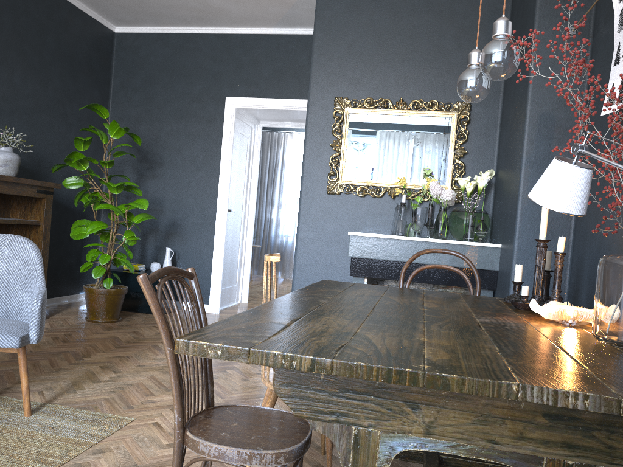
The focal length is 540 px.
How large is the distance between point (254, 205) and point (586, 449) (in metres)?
5.74

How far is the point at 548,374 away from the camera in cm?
102

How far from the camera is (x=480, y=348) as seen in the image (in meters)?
1.22

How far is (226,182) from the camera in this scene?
5.65m

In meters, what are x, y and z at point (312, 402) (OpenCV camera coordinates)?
(0.00, 0.35, 1.18)

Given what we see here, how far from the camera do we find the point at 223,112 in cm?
569

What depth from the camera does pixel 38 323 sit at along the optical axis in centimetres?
238

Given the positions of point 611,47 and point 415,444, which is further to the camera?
point 611,47

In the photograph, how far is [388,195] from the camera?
13.8 ft

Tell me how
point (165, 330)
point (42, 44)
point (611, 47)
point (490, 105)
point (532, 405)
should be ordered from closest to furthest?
point (532, 405) → point (165, 330) → point (611, 47) → point (490, 105) → point (42, 44)

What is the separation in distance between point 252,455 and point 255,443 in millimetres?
54

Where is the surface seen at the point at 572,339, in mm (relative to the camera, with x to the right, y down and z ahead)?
(700, 262, 1448)

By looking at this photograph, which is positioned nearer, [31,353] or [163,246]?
[31,353]

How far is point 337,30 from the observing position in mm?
4292

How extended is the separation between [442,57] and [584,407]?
12.1 feet

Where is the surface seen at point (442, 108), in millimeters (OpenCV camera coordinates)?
(994, -1018, 4109)

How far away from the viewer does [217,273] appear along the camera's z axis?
5.67 metres

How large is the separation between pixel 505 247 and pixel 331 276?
146 centimetres

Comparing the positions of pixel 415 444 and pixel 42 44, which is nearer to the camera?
pixel 415 444

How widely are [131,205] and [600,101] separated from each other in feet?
12.4

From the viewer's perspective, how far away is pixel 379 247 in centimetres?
363

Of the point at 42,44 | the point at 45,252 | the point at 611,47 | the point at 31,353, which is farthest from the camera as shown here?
the point at 42,44

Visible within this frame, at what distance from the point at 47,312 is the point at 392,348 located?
4.65 meters
